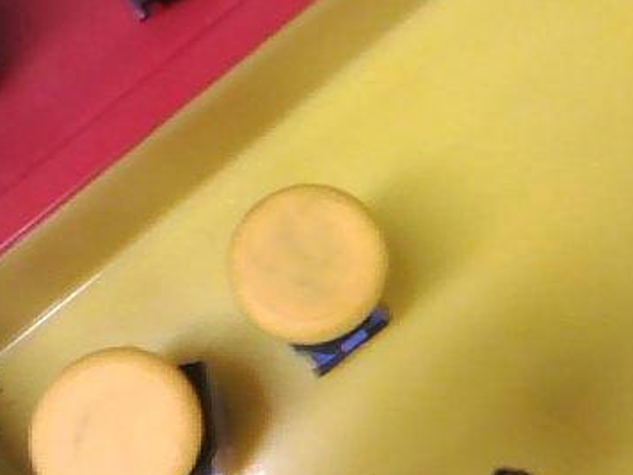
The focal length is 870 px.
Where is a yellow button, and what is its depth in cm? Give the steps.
Pixel: (118, 422)
Opposite edges: (31, 433), (201, 433)
Span in the image = 201 - 31 = 170 px
True span ≈ 3.8 cm
Distance from the camera = focal length × true span / span in the image = 870 × 3.8 / 170 = 19.4 cm
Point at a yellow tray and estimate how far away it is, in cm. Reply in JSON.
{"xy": [628, 125], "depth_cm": 28.6}
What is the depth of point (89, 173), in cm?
25.3
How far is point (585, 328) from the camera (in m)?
0.276
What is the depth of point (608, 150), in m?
0.285
